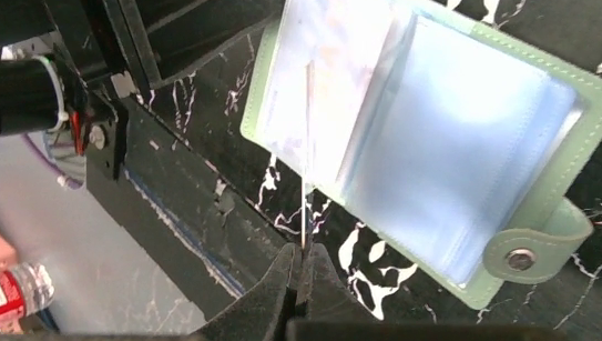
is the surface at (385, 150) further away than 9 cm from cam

yes

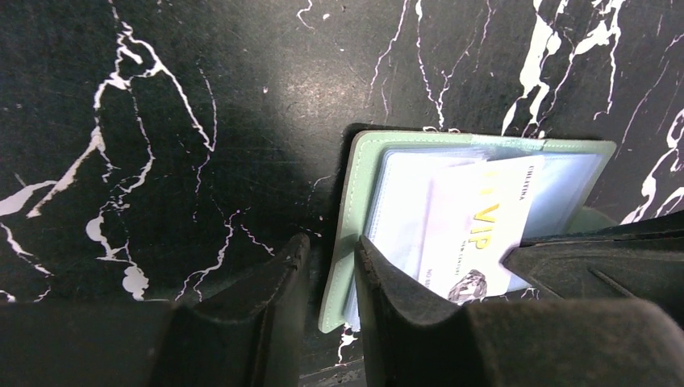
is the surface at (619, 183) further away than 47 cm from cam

no

